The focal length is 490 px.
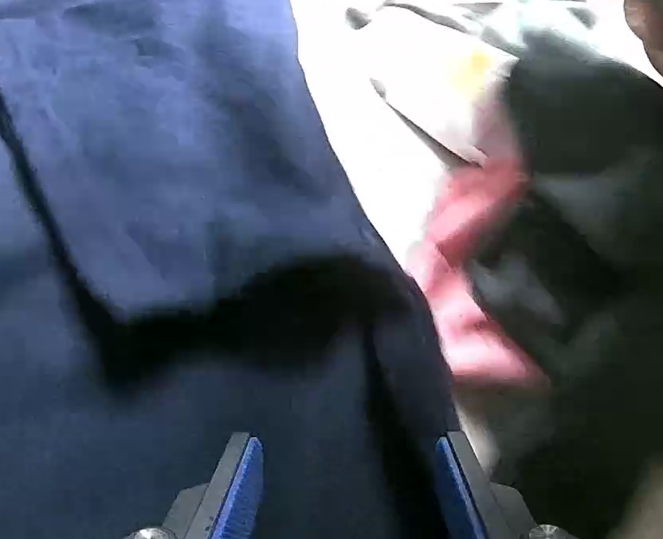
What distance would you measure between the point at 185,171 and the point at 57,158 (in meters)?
0.055

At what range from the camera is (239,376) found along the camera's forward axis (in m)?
0.158

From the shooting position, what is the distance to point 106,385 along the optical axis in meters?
0.144

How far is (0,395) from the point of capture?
13.0cm

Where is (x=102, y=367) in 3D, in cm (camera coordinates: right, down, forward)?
(-7.6, 3.1, 14.7)

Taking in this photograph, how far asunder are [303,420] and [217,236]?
0.233 feet

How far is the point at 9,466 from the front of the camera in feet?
0.395

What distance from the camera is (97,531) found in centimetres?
12.0

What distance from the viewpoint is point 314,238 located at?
0.178 m

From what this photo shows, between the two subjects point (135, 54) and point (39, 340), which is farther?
point (135, 54)

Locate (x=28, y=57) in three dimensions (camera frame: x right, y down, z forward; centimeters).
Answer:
(-15.1, -10.9, 19.3)

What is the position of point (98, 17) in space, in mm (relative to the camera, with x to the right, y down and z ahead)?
(-126, -138, 218)

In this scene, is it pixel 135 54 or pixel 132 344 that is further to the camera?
pixel 135 54

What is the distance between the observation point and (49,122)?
0.179 meters

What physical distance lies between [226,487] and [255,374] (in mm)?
70

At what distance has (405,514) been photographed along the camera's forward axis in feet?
0.489

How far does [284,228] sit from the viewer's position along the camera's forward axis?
177 mm

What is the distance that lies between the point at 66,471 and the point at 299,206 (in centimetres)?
12.5

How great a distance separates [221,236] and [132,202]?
0.124 ft

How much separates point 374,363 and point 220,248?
0.223 feet
